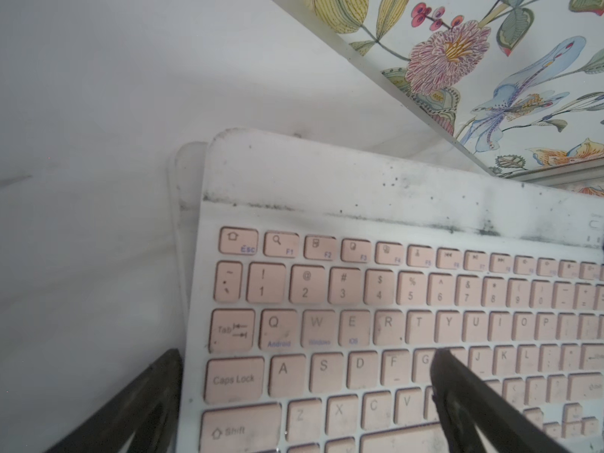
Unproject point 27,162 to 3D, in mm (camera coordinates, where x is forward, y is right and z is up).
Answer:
(79, -83, 18)

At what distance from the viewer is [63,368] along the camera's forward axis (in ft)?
0.26

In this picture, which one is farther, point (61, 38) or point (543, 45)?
point (543, 45)

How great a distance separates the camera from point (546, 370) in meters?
0.13

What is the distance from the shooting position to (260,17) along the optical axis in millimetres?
143

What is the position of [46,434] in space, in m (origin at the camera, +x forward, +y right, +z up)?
(0.076, -0.074, -0.056)

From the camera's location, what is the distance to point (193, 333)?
3.44 inches

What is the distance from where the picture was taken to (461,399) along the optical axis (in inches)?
3.06

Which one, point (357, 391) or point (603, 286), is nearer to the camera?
point (357, 391)

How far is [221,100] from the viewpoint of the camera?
12.2 cm

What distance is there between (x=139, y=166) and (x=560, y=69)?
43.7 centimetres

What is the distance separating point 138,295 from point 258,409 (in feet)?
0.19

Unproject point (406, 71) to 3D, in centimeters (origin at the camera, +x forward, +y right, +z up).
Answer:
(27.3, 11.6, 16.0)

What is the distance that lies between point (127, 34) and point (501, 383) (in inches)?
8.64

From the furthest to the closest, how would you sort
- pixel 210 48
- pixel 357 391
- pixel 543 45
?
pixel 543 45
pixel 210 48
pixel 357 391

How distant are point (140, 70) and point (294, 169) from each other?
72 millimetres

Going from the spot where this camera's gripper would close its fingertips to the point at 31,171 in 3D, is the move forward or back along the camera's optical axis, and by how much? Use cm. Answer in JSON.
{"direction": "back", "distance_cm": 1.7}

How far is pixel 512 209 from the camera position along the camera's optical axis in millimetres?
126

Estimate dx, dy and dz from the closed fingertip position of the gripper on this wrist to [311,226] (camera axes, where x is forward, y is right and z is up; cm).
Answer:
(0.1, 0.1, 4.8)

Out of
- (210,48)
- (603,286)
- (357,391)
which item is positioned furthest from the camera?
(603,286)

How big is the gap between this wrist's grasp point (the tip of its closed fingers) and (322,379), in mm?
7

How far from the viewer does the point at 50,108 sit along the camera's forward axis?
0.08 m

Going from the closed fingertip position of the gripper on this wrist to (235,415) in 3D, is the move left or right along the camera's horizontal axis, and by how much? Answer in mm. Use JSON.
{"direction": "left", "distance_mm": 26}

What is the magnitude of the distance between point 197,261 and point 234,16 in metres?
0.12

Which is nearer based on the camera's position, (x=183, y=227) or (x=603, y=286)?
(x=183, y=227)

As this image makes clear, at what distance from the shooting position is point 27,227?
78mm
